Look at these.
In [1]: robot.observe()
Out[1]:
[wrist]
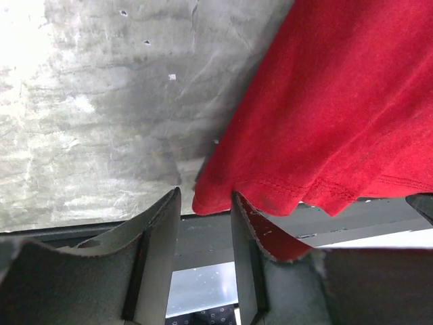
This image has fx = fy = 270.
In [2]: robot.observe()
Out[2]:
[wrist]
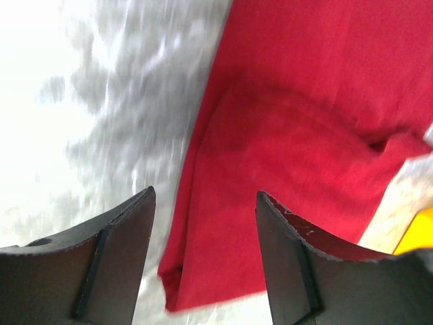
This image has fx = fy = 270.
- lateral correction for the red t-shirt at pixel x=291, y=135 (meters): 0.063 right
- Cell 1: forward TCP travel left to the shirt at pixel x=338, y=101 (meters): 0.011
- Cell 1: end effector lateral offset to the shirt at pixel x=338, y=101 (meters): 0.058 right
